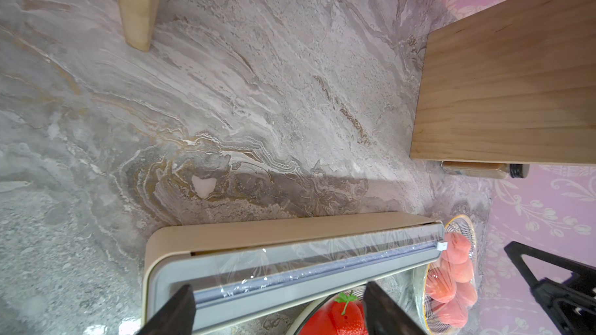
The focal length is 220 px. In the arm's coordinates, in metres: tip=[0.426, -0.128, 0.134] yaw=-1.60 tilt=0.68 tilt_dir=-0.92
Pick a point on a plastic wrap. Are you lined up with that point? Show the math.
Plastic wrap: at (248, 282)
Spot straight below the gripper: (227, 239)
Gap right in the picture ≈ 0.011 m
Gap up in the picture ≈ -0.027 m
Picture right, in the arm's axes = (cos(yaw), sin(yaw)) = (cos(-1.60), sin(-1.60)) = (-0.029, -1.000)
Picture up, in the arm's axes = (-sin(yaw), cos(yaw)) = (1.000, -0.029)
Move = gap right × picture right + gap up × picture up = 0.011 × (-0.029, -1.000) + (-0.027) × (1.000, -0.029) = (-0.027, -0.010) m
Target = tip + move = (0.426, -0.128) + (-0.027, -0.010) = (0.399, -0.138) m
Length of the move = √((-0.027)² + (-0.010)²) = 0.029 m
Lined up (within 0.02 m)? 0.029 ≥ 0.02, so no
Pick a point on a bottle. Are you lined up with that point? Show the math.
Bottle: at (479, 170)
Spot straight below the gripper: (227, 239)
Gap right in the picture ≈ 0.431 m
Gap up in the picture ≈ 0.030 m
Picture right, in the arm's axes = (cos(yaw), sin(yaw)) = (cos(-1.60), sin(-1.60)) = (-0.029, -1.000)
Picture up, in the arm's axes = (-sin(yaw), cos(yaw)) = (1.000, -0.029)
Move = gap right × picture right + gap up × picture up = 0.431 × (-0.029, -1.000) + 0.030 × (1.000, -0.029) = (0.018, -0.432) m
Target = tip + move = (0.426, -0.128) + (0.018, -0.432) = (0.444, -0.560) m
Length of the move = √(0.018² + (-0.432)²) = 0.432 m
Lined up (within 0.02 m)? 0.432 ≥ 0.02, so no
